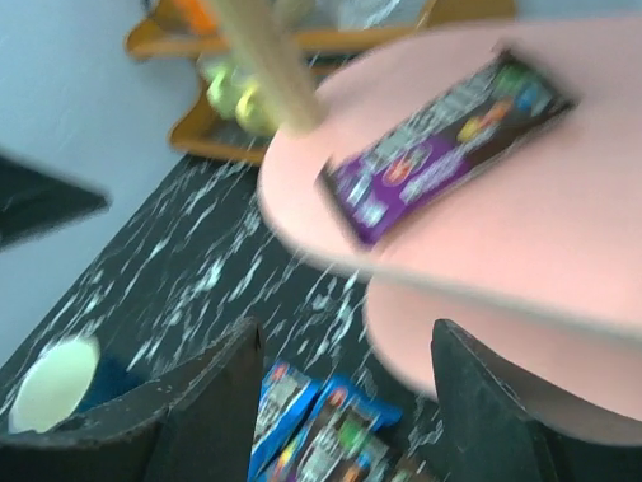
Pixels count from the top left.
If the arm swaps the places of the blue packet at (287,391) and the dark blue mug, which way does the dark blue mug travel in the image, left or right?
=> Right
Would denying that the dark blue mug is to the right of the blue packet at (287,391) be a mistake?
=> No
